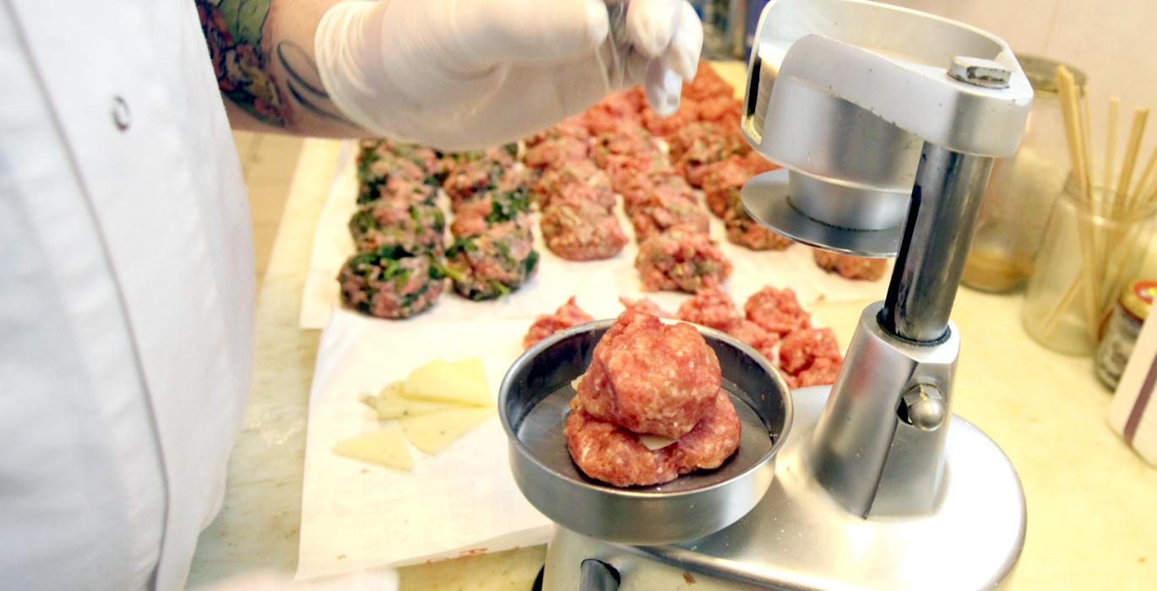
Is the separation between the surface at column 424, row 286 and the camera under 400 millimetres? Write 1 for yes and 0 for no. 0
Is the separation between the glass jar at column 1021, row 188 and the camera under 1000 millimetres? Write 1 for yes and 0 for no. 1
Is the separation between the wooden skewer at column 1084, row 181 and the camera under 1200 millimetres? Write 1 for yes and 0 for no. 1
